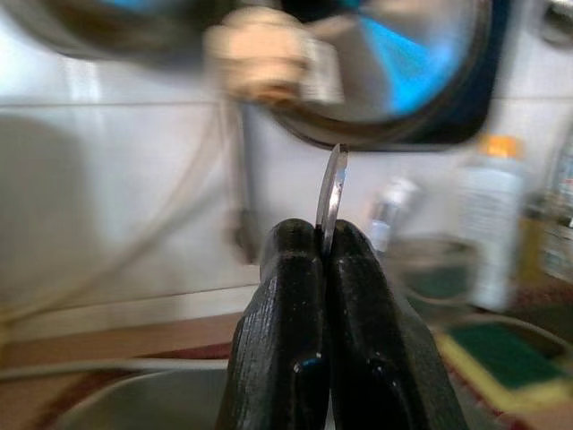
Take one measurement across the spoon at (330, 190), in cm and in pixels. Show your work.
Actual size ≈ 2.5 cm
Endpoints: (320, 246), (340, 144)
Size in the image = √((340 - 320)² + (246 - 144)²) = 104 px
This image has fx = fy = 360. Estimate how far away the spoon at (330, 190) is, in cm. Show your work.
Distance from the camera = focal length · actual size / size in the image = 360 · 2.5 / 104 = 8.7 cm
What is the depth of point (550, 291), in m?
0.533
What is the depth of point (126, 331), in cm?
44.4
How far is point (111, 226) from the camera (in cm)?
41.8
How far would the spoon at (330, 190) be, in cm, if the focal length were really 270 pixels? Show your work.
Distance from the camera = focal length · actual size / size in the image = 270 · 2.5 / 104 = 6.5 cm
